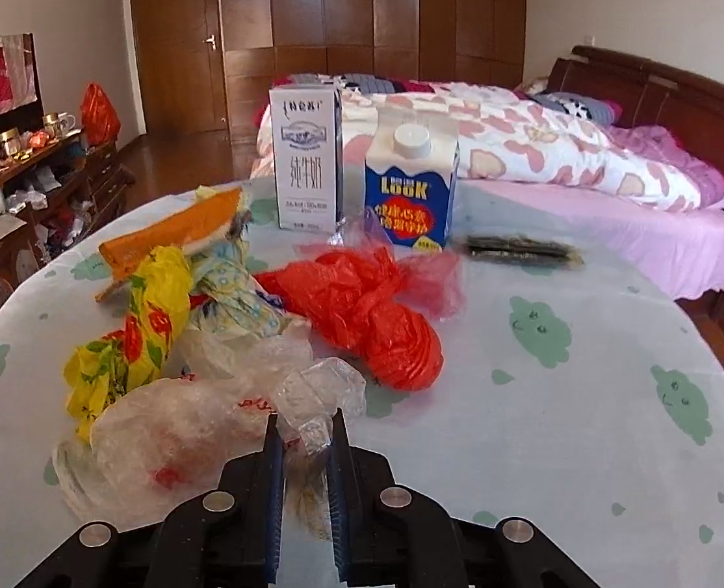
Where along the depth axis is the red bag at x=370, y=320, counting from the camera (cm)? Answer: Roughly 19.2 cm
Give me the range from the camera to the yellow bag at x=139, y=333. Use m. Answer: Roughly 0.168 m
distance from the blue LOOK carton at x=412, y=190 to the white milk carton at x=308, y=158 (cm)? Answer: Roughly 8.8 cm
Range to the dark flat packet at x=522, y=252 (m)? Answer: Roughly 0.319 m
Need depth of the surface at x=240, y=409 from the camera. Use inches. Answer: Roughly 4.5 in
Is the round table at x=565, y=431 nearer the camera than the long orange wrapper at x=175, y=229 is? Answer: Yes
